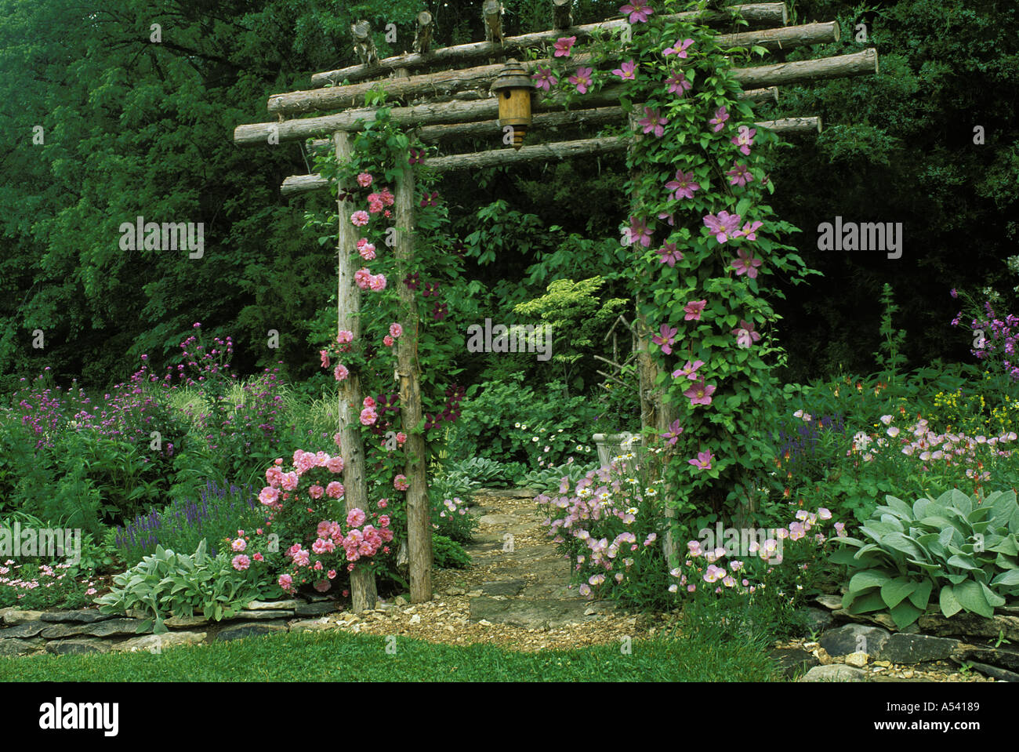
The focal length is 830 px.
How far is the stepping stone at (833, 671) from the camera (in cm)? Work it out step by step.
Endpoints: (802, 677), (866, 676)
True size: about 28.5 cm
Size in the image = sqrt((866 - 802)^2 + (677 - 676)^2) = 64 px
Depth = focal length * true size / size in the image = 830 * 28.5 / 64 = 369.6 cm
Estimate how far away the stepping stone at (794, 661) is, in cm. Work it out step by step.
Endpoints: (773, 662), (819, 662)
True size: about 21.6 cm
Size in the image = 819 - 773 = 46 px
Depth = focal length * true size / size in the image = 830 * 21.6 / 46 = 389.7 cm
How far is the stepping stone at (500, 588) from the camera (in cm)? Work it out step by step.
Endpoints: (480, 587), (524, 587)
True size: about 28.9 cm
Size in the image = 524 - 480 = 44 px
Depth = focal length * true size / size in the image = 830 * 28.9 / 44 = 545.2 cm
